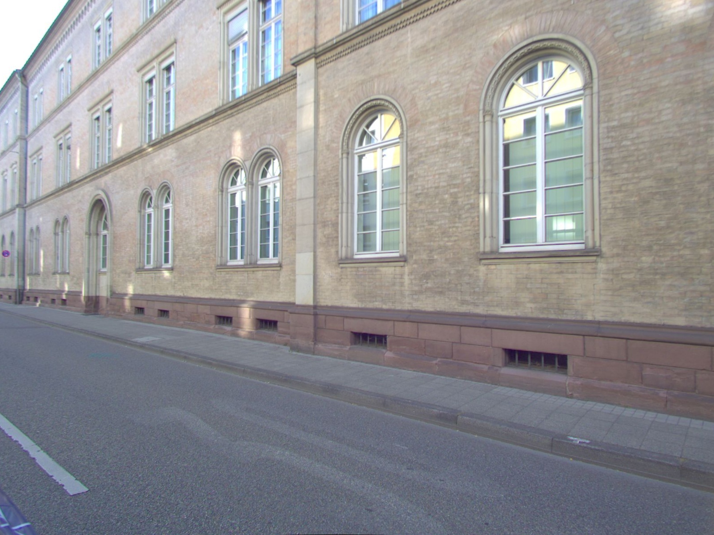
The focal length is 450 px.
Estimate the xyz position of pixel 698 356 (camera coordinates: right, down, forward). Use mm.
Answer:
(3556, 909, 4810)

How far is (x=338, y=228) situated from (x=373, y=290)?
1.37 meters

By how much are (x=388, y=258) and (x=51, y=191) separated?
909 inches

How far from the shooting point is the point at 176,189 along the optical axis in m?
13.5

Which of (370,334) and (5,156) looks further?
(5,156)

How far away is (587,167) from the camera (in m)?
5.82

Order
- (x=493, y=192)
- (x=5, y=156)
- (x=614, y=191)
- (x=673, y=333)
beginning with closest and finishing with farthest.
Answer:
(x=673, y=333)
(x=614, y=191)
(x=493, y=192)
(x=5, y=156)

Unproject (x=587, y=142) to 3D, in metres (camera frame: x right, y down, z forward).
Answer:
(2.95, -1.56, 5.85)

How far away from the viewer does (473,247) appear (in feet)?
21.8

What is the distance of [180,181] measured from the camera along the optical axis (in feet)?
43.7

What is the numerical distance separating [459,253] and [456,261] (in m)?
0.14

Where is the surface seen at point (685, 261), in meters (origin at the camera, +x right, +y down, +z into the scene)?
(3.56, -0.06, 5.00)

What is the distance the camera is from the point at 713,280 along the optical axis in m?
4.84

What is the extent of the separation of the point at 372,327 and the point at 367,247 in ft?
5.92

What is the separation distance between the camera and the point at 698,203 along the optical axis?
4.95 meters

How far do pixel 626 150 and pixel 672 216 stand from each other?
910mm

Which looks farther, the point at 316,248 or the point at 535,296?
the point at 316,248

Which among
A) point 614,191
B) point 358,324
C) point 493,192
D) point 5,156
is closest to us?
point 614,191

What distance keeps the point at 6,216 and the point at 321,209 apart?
3057 centimetres

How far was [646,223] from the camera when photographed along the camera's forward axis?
5.23m

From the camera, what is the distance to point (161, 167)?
46.9 feet

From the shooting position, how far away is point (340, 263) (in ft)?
27.3

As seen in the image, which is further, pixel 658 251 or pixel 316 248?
pixel 316 248
